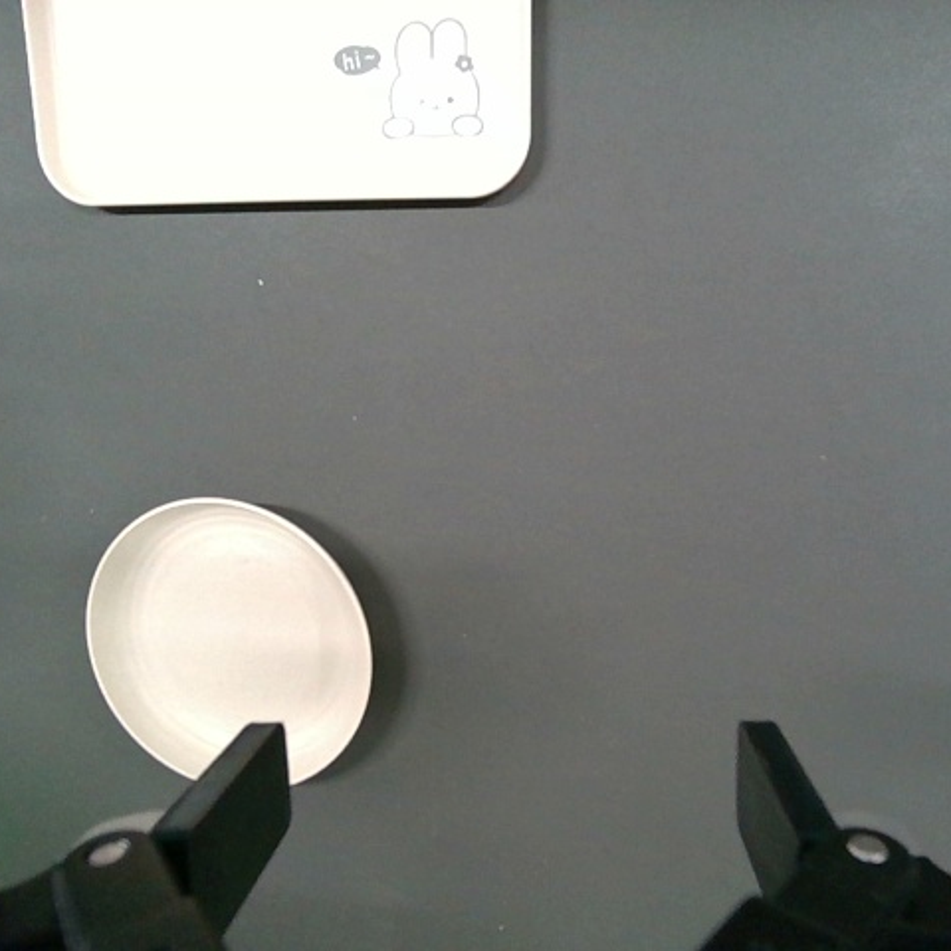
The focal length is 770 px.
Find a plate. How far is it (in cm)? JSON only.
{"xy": [222, 623], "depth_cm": 50.9}
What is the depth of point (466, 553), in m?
0.481
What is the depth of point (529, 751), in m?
0.497
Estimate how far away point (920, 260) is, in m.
0.412
